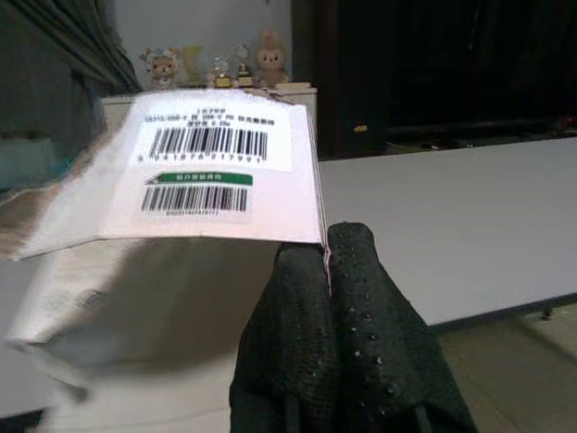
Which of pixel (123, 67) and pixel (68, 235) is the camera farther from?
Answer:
That's pixel (123, 67).
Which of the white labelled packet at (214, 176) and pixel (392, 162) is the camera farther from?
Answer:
That's pixel (392, 162).
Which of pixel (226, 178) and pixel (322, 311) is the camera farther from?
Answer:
That's pixel (226, 178).
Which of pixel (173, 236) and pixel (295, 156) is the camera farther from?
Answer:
That's pixel (295, 156).
